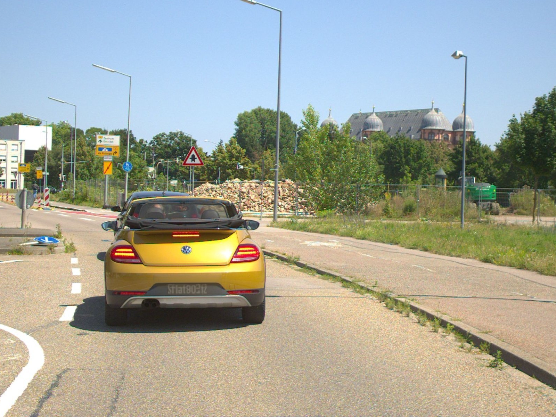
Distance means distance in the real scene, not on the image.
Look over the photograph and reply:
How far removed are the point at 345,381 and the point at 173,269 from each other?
126 inches

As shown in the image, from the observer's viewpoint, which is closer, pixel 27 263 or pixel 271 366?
pixel 271 366

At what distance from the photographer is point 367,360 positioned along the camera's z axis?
35.8 ft

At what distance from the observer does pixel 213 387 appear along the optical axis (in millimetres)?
9414

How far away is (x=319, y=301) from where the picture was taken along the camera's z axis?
16328 millimetres

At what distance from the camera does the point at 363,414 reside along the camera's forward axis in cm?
835

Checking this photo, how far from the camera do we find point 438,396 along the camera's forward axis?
8.99 meters

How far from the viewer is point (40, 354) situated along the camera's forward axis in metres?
11.1

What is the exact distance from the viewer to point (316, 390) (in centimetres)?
930

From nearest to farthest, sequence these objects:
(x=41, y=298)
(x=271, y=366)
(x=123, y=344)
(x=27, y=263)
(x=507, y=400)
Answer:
(x=507, y=400)
(x=271, y=366)
(x=123, y=344)
(x=41, y=298)
(x=27, y=263)

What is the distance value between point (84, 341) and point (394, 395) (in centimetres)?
429

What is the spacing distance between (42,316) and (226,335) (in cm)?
282

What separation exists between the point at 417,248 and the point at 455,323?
1646cm

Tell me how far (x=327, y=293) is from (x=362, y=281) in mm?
1469

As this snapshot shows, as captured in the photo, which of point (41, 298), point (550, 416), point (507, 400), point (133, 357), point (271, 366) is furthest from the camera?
point (41, 298)

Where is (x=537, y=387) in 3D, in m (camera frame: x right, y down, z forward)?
(2.09, 1.43, 9.58)

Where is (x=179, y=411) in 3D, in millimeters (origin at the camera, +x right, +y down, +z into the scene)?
(-687, 1410, 8329)

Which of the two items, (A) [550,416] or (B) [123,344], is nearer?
(A) [550,416]

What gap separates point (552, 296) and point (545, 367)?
729cm

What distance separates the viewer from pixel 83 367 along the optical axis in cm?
1045

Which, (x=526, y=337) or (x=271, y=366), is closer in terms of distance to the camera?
(x=271, y=366)

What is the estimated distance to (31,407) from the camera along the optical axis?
332 inches

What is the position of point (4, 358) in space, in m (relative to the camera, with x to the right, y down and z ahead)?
(-2.51, 1.36, 10.92)
